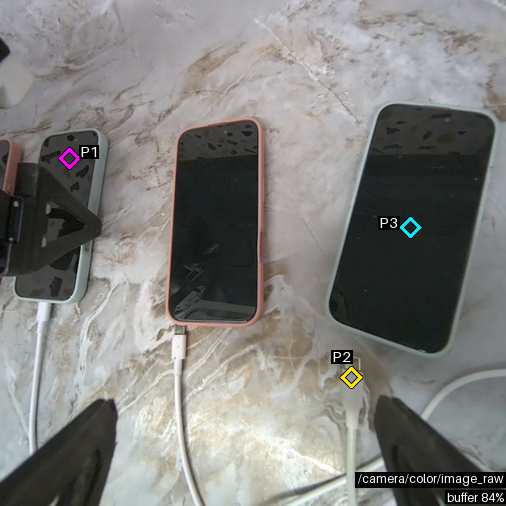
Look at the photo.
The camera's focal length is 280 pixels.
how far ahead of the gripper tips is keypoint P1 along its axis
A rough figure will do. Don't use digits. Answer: Twenty centimetres
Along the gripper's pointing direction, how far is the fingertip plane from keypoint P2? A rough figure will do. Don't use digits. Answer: Five centimetres
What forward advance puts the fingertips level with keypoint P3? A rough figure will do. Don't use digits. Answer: Ten centimetres
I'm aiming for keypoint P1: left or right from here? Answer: Left
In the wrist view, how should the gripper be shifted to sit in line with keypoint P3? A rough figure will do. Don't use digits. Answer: Right: ten centimetres / up: two centimetres
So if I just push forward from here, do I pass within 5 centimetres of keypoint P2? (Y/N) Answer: N
